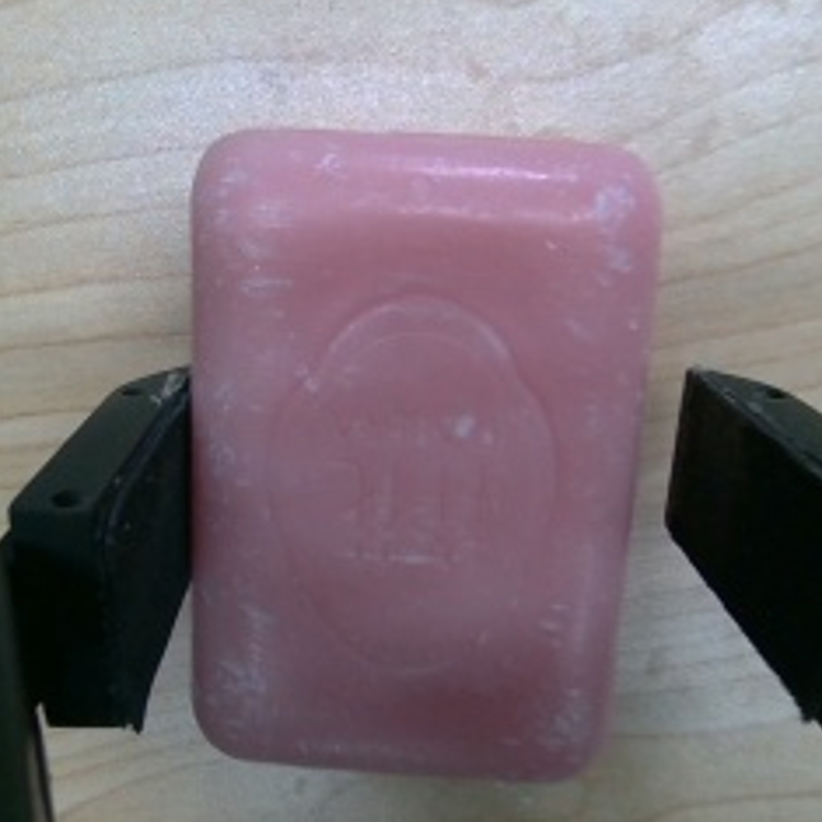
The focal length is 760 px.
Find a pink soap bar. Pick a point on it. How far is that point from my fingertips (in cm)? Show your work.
Where the fingertips would meet: pixel (428, 460), depth ~ 11.4 cm
Pink soap bar: pixel (428, 264), depth ~ 7.4 cm
Ahead = object depth - fingertip depth = 7.4 - 11.4 = -4.0 cm
Right of the fingertips ~ -0.3 cm
Down from the fingertips ~ -2.2 cm
Distance = sqrt(ahead**2 + right**2 + down**2) = sqrt((-4.0)**2 + (-0.3)**2 + (-2.2)**2) = 4.6 cm
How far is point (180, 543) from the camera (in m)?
0.082
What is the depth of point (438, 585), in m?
0.079
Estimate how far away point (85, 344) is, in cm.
11.4
